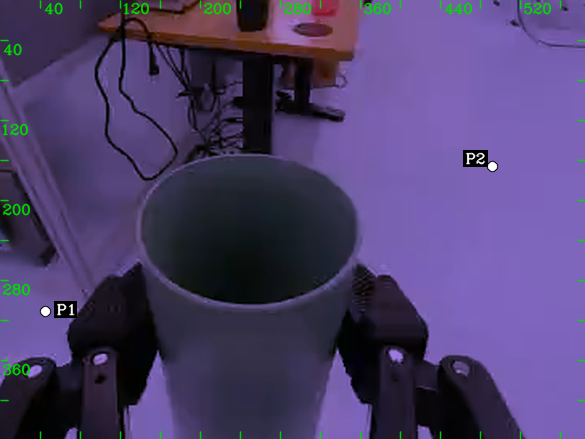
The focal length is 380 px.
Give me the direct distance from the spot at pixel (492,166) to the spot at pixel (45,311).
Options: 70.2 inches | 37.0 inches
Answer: 70.2 inches
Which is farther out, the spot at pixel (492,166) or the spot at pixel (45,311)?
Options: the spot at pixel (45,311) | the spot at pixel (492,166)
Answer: the spot at pixel (492,166)
